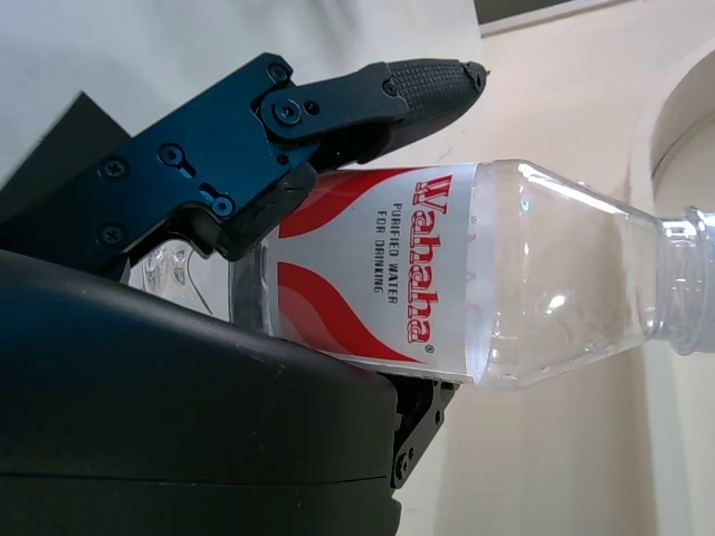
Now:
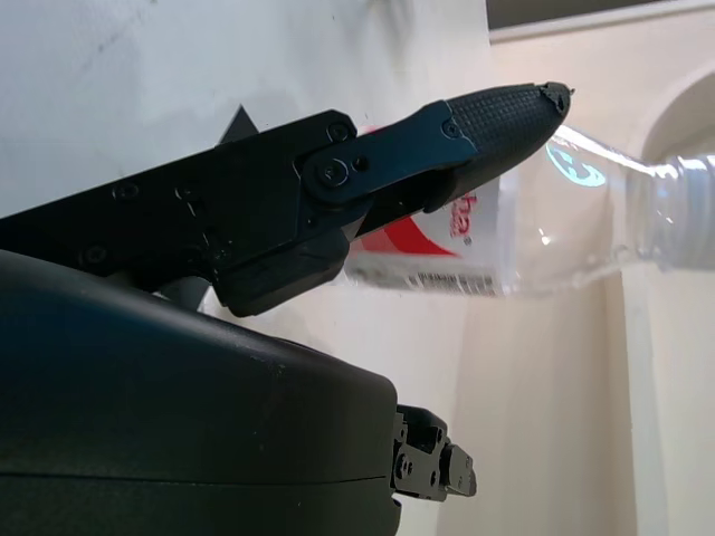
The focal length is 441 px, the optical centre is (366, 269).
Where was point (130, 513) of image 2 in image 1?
on the gripper
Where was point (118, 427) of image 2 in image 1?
on the gripper
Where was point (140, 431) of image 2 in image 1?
on the gripper
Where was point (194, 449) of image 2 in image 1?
on the gripper
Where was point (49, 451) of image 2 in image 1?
on the gripper
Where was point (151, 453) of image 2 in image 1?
on the gripper
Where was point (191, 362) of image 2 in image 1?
on the gripper
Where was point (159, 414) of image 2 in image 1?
on the gripper
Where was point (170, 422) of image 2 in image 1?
on the gripper
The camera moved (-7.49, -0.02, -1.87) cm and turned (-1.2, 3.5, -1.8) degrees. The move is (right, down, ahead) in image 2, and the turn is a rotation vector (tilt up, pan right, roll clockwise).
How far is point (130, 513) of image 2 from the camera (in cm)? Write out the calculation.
Match in image 1: it moves with the camera, so can't triangulate
Estimated depth ≈ 5.1 cm
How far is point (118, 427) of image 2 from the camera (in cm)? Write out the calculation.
Match in image 1: it moves with the camera, so can't triangulate
Estimated depth ≈ 5.0 cm
